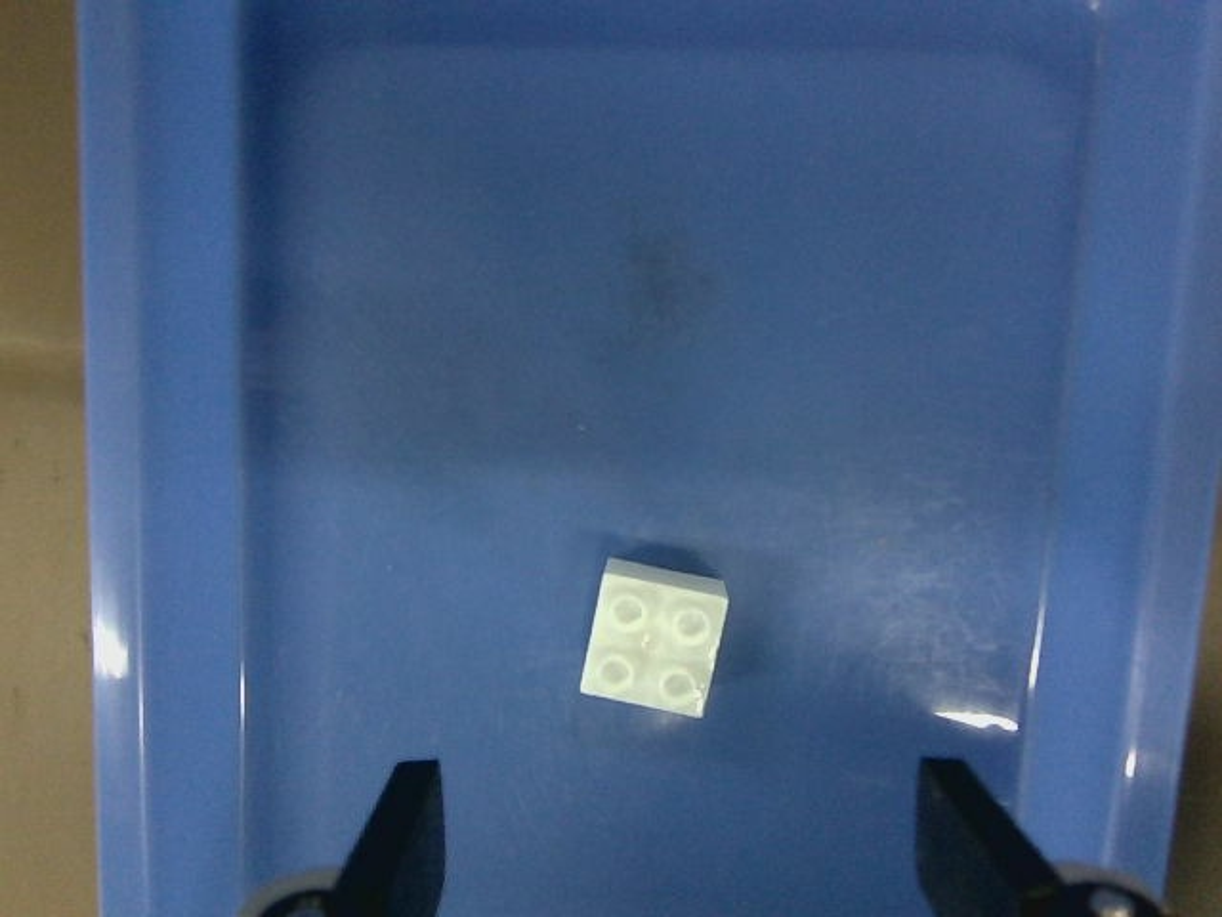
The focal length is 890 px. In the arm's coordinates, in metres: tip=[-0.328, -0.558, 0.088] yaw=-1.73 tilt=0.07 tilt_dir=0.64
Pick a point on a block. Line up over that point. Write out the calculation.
Block: at (659, 619)
Going straight down, the gripper lands at: (680, 671)
Offset right in the image: about -0.005 m
Offset up in the image: about 0.013 m
Image right, in the arm's axes = (cos(yaw), sin(yaw)) = (cos(-1.73), sin(-1.73)) = (-0.159, -0.987)
Image up, in the arm's axes = (-sin(yaw), cos(yaw)) = (0.987, -0.159)
Move = offset right * image right + offset up * image up = -0.005 * (-0.159, -0.987) + 0.013 * (0.987, -0.159) = (0.014, 0.003) m
Target = tip + move = (-0.328, -0.558) + (0.014, 0.003) = (-0.314, -0.555) m
Distance to move = sqrt(0.014^2 + 0.003^2) = 0.014 m
Lined up before the move (within 0.02 m)? 0.014 < 0.02, so yes
